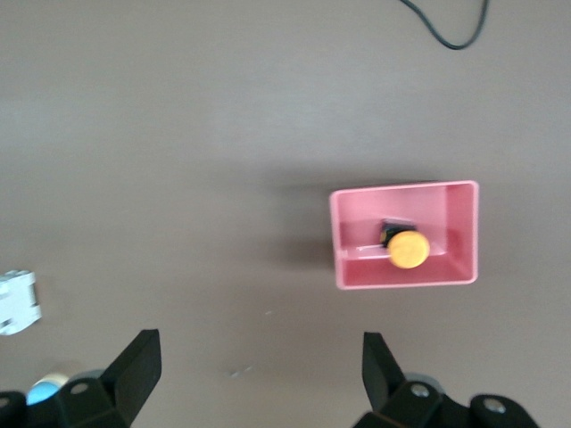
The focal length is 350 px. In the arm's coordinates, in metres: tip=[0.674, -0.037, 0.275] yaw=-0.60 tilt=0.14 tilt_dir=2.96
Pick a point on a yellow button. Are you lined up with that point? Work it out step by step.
Yellow button: at (409, 247)
Where the gripper would land: (305, 224)
Gap right in the picture ≈ 0.110 m
Gap up in the picture ≈ -0.005 m
Picture right, in the arm's axes = (cos(yaw), sin(yaw)) = (cos(-0.60), sin(-0.60)) = (0.825, -0.565)
Picture up, in the arm's axes = (-sin(yaw), cos(yaw)) = (0.565, 0.825)
Move = gap right × picture right + gap up × picture up = 0.110 × (0.825, -0.565) + (-0.005) × (0.565, 0.825) = (0.088, -0.066) m
New position = tip + move = (0.674, -0.037) + (0.088, -0.066) = (0.762, -0.103) m
Length of the move = √(0.088² + (-0.066)²) = 0.110 m
Lined up (within 0.02 m)? 0.110 ≥ 0.02, so no
